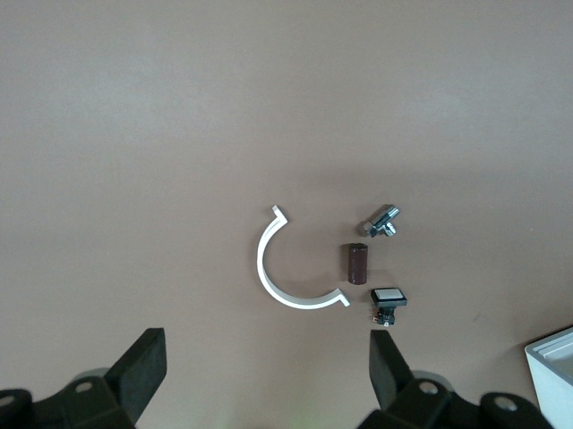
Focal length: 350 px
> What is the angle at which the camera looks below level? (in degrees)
76°
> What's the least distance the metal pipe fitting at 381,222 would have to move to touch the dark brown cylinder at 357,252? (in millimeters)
16 millimeters
